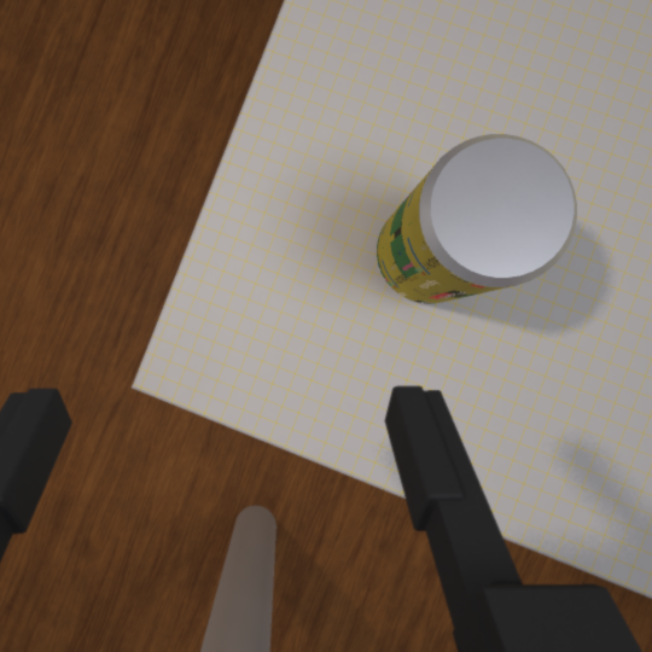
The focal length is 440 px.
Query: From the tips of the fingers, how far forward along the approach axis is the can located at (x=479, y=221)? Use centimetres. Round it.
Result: about 12 cm
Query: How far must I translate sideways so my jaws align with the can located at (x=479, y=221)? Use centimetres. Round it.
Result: right: 11 cm
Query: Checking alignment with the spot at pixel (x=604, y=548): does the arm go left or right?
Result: right
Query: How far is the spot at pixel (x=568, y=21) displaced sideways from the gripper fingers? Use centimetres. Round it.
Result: right: 23 cm
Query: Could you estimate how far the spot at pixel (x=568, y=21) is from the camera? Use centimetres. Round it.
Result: about 32 cm
